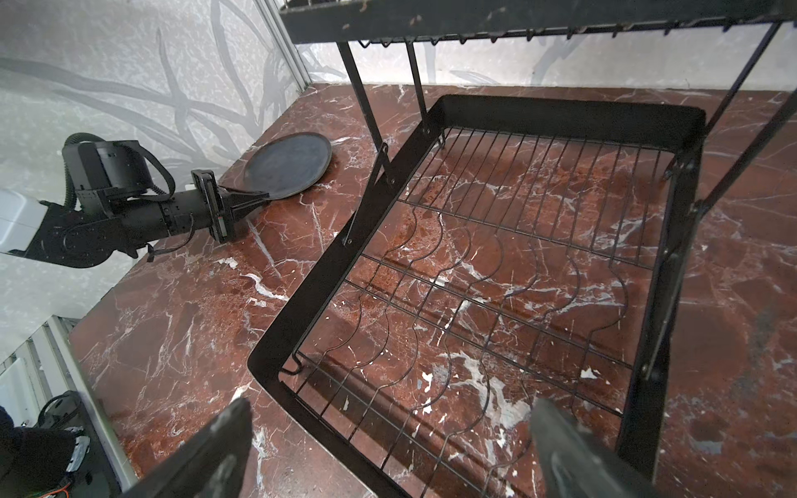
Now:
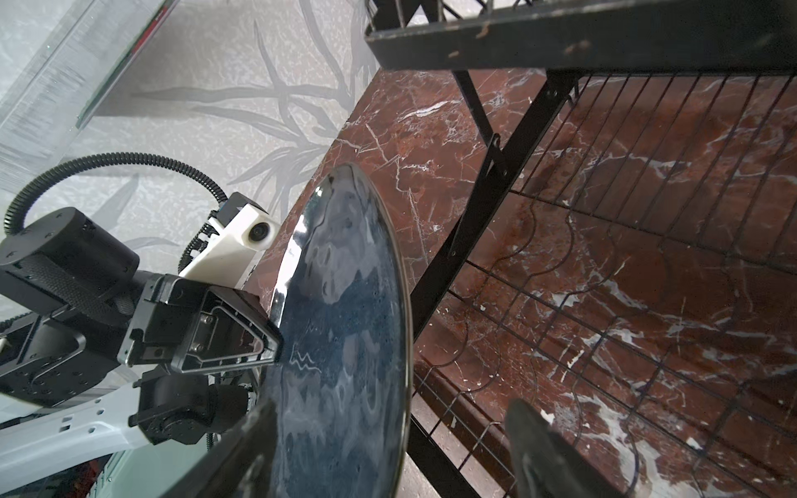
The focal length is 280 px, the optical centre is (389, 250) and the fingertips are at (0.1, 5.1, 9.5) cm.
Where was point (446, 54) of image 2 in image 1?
[340, 26]
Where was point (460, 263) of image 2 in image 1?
[355, 254]
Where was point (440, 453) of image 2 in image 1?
[330, 430]
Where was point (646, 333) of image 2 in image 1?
[492, 298]
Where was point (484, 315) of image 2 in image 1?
[376, 302]
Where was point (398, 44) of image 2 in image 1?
[306, 17]
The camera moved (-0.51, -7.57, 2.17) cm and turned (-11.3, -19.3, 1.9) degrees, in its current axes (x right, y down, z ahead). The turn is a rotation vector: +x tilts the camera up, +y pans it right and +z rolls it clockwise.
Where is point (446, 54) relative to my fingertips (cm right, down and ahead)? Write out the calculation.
Match in image 1: (340, 26)
Lens distortion: small, but non-square pixels can throw off triangulation
Depth ≈ 11.6 cm
Right of the camera ≈ 2.4 cm
Down from the camera ≈ -7.6 cm
From the fingertips = (right, down, depth) - fingertips = (2.4, -7.6, 11.6) - (0.1, 5.1, 9.5) = (2.3, -12.7, 2.1) cm
Would the fingertips close on that exact spot? no
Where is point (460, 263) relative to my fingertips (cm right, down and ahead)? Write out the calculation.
Match in image 1: (355, 254)
Lens distortion: small
Corrected for the turn = (355, 254) rotated by (11.3, 19.3, -1.9) degrees = (450, 197)
Parallax in y = 197 - 263 = -66 px
Pixels from centre = 197 - 250 = -53 px
Depth = (focal length · move down - pixels from centre · move ahead) / parallax = (280 · (-7.57) - (-53) · 2.17) / (-66) = (-2119.6 - (-115.01)) / (-66) = -2004.59 / (-66) = 30.4 cm
Right of the camera = (x - centre x) · depth / focal length = (460 - 389) · 30.4 / 280 = 7.7 cm
Down from the camera = (y - centre y) · depth / focal length = (263 - 250) · 30.4 / 280 = 1.4 cm
From the fingertips = (right, down, depth) - fingertips = (7.7, 1.4, 30.4) - (0.1, 5.1, 9.5) = (7.6, -3.7, 20.9) cm
Would the fingertips close on that exact spot? no
